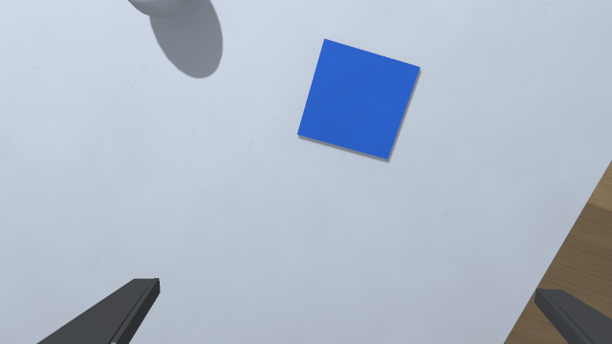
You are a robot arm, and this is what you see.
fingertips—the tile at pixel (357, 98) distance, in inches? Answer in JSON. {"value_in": 8.1}
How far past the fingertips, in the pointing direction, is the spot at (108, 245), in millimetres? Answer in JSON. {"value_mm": 205}
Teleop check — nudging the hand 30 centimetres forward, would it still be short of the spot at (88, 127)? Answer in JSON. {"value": false}
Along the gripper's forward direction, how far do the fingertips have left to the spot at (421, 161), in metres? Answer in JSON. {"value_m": 0.208}
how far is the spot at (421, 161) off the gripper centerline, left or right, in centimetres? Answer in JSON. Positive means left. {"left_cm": -6.9}
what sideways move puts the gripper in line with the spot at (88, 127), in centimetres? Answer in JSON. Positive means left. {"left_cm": 16.9}
